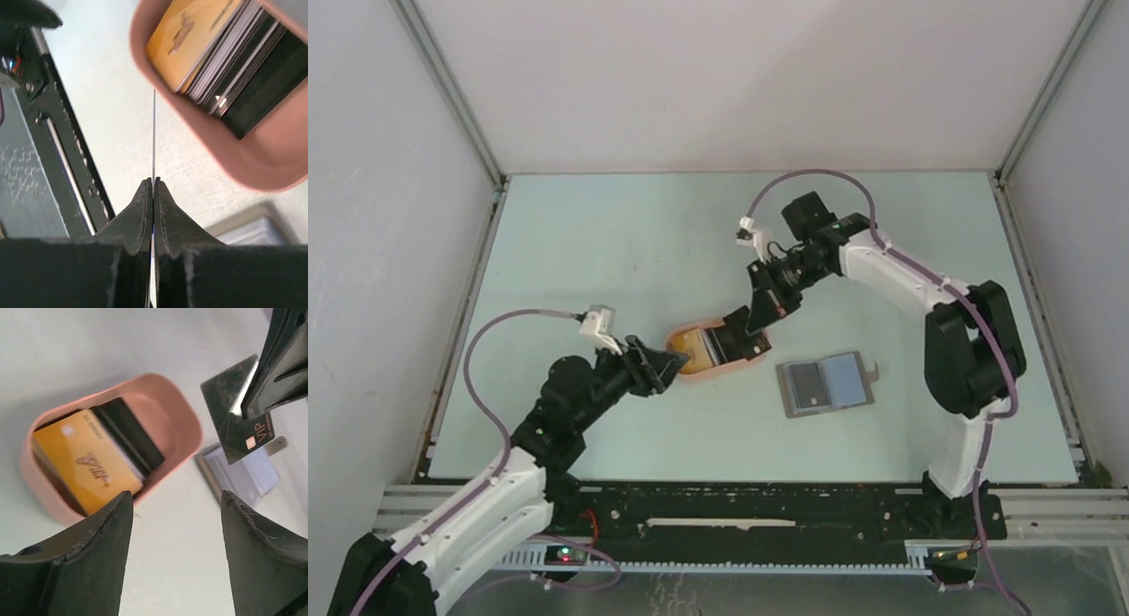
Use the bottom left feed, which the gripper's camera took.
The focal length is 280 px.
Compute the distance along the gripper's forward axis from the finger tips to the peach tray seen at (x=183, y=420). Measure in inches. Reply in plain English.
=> Roughly 6.3 inches ahead of the tips.
